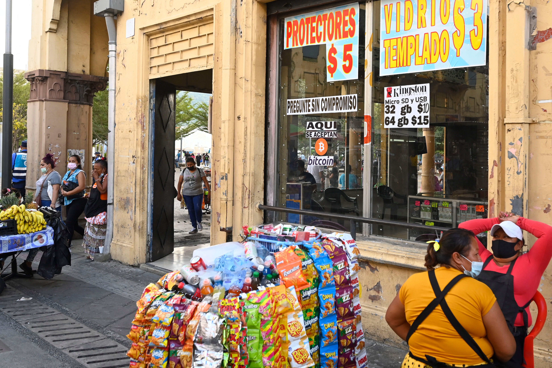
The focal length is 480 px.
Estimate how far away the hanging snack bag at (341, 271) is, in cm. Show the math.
Edge pixels: (341, 254), (345, 285)
Physical span ≈ 24.0 cm
Apparent span = √((345 - 341)² + (285 - 254)²) = 31 px
Depth = focal length × physical span / apparent span = 480 × 24.0 / 31 = 371.6 cm
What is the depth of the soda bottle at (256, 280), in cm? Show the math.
Edge pixels: (257, 271), (254, 290)
Physical span ≈ 12.9 cm
Apparent span = √((257 - 254)² + (290 - 271)²) = 19 px
Depth = focal length × physical span / apparent span = 480 × 12.9 / 19 = 325.9 cm
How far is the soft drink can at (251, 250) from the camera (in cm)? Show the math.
Edge pixels: (249, 241), (251, 258)
Physical span ≈ 13.6 cm
Apparent span = √((251 - 249)² + (258 - 241)²) = 17 px
Depth = focal length × physical span / apparent span = 480 × 13.6 / 17 = 384.0 cm
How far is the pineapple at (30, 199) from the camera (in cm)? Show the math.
Edge pixels: (29, 190), (35, 209)
Physical span ≈ 32.0 cm
Apparent span = √((35 - 29)² + (209 - 190)²) = 20 px
Depth = focal length × physical span / apparent span = 480 × 32.0 / 20 = 768.0 cm
